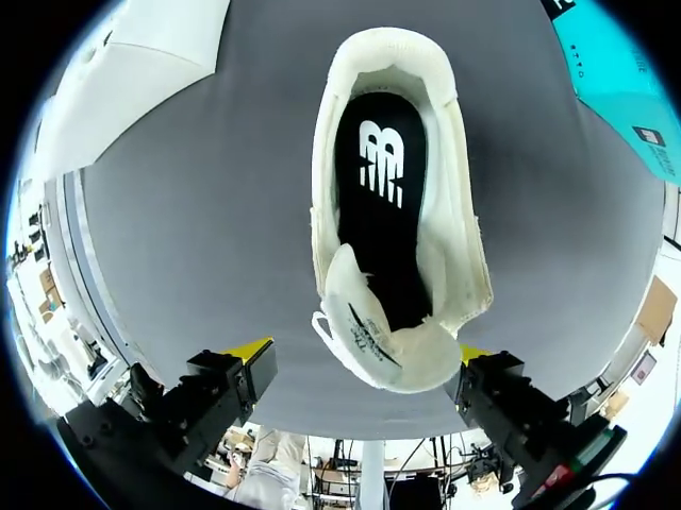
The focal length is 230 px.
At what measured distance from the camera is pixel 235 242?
20.6 centimetres

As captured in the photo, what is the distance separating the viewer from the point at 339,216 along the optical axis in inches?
6.03

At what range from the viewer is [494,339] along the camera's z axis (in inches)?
9.59

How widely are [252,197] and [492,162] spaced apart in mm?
220

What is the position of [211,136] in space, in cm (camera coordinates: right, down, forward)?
(-14.1, -12.2, 15.9)

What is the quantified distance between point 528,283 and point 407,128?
221mm

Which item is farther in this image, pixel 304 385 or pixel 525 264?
pixel 304 385

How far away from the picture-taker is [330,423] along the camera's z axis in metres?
0.362

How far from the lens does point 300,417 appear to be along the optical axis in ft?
1.178

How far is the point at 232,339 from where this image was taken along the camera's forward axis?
0.888ft

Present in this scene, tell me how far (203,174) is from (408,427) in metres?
0.537

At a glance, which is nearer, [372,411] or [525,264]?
[525,264]

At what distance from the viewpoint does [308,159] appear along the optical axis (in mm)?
169

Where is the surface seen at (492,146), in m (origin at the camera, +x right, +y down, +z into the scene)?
(0.120, -0.102, 0.151)

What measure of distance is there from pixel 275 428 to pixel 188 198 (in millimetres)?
538

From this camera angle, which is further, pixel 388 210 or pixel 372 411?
pixel 372 411

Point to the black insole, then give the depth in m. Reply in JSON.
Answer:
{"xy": [382, 203], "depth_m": 0.147}

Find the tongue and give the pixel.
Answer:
(372, 330)

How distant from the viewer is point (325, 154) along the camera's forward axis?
0.097m
